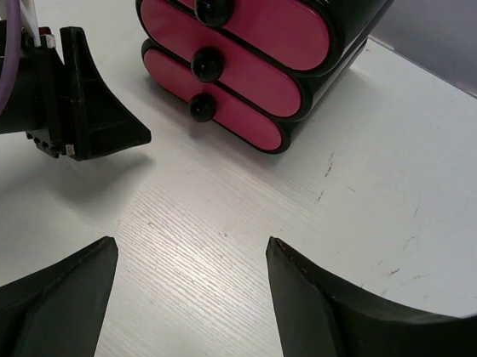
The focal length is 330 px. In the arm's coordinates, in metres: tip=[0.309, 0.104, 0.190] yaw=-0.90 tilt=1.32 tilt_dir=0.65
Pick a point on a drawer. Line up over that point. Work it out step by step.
Drawer: pixel (219, 59)
Spot straight below the gripper: (182, 305)
Error right in the image ≈ 0.023 m
Error up in the image ≈ 0.198 m
Image right, in the arm's axes = (cos(yaw), sin(yaw)) = (cos(-0.90), sin(-0.90)) = (0.622, -0.783)
Image up, in the arm's axes = (-sin(yaw), cos(yaw)) = (0.783, 0.622)
Move = error right · image right + error up · image up = 0.023 · (0.622, -0.783) + 0.198 · (0.783, 0.622) = (0.169, 0.105) m
New position = tip + move = (0.309, 0.104) + (0.169, 0.105) = (0.478, 0.209) m
Distance to move = √(0.169² + 0.105²) = 0.199 m
Lined up before moving (within 0.02 m)? 0.199 ≥ 0.02, so no
